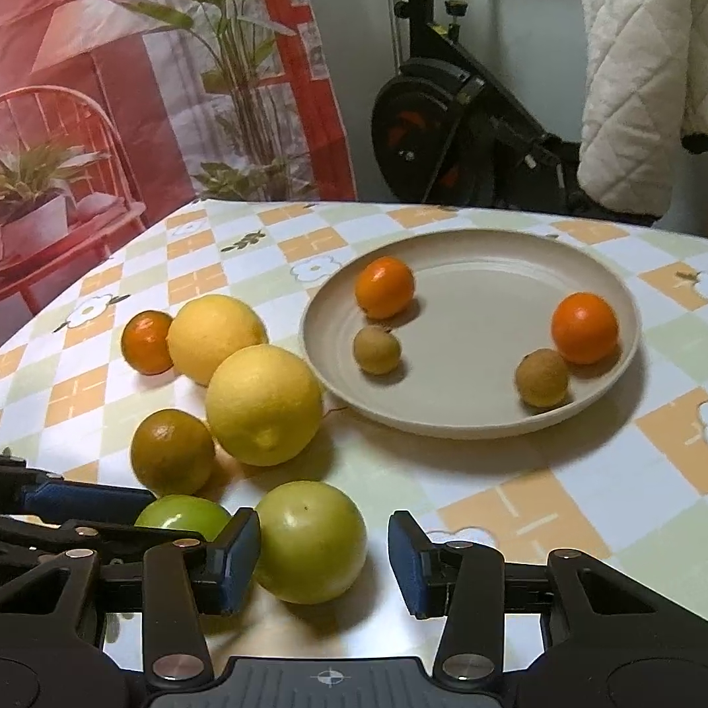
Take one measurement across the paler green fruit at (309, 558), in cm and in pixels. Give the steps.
Real size ≈ 3.9 cm
Edge pixels: (309, 606), (311, 481)
Size in pixels = √((311 − 309)² + (606 − 481)²) = 125 px
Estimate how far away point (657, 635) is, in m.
0.055
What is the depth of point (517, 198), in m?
1.069
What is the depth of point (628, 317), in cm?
23.3
